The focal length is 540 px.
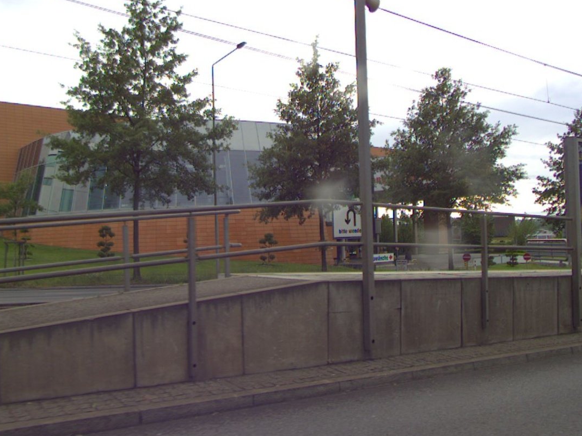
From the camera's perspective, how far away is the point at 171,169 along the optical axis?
76.2ft

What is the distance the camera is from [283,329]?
5884 mm

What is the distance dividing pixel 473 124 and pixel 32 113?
41.7 m

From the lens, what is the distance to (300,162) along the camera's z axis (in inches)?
1196

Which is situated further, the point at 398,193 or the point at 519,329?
the point at 398,193

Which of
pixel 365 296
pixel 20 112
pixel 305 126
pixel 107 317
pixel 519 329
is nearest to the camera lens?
pixel 107 317

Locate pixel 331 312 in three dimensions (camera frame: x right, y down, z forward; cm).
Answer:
(46, 106, 634)

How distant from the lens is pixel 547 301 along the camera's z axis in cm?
906

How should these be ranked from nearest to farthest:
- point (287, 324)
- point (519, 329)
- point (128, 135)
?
point (287, 324)
point (519, 329)
point (128, 135)

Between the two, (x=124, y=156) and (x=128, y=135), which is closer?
(x=128, y=135)

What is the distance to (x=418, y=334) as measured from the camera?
7.20 meters

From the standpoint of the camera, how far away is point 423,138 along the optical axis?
128ft

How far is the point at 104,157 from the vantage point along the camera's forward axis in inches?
936

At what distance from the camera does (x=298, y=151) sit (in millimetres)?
34384

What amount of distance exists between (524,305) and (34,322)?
7229 millimetres

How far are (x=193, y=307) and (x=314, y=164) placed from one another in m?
26.3

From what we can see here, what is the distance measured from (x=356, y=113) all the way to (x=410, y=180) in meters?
32.8

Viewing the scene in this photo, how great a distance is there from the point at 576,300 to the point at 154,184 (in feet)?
61.8

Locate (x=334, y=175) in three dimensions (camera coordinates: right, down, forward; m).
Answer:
(2.37, -2.30, 30.96)

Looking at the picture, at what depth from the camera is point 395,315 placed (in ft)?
23.2

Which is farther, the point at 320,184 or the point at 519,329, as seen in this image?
the point at 320,184

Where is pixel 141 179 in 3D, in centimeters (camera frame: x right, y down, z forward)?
(-758, -191, 2660)

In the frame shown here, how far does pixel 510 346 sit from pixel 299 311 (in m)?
3.38
